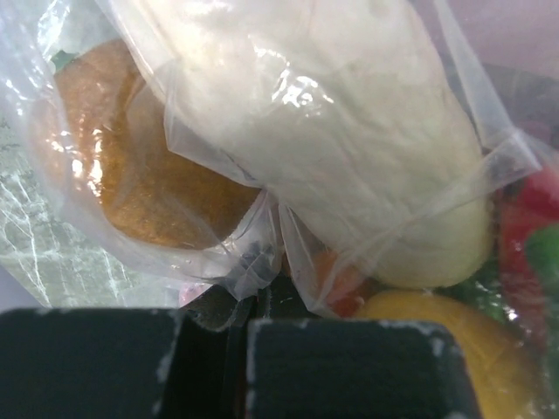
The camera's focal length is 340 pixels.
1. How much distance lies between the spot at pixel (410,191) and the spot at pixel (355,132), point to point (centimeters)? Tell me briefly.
From the spot at pixel (410,191) to the spot at pixel (355,132) it is 3.1 cm.
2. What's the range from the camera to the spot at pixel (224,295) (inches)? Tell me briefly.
The z-distance from the camera to the spot at pixel (224,295) is 3.5 in.
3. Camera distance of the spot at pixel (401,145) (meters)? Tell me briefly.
The spot at pixel (401,145) sits 0.122 m from the camera.
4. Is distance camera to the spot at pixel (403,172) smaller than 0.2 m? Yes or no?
yes
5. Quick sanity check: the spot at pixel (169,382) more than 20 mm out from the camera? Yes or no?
yes
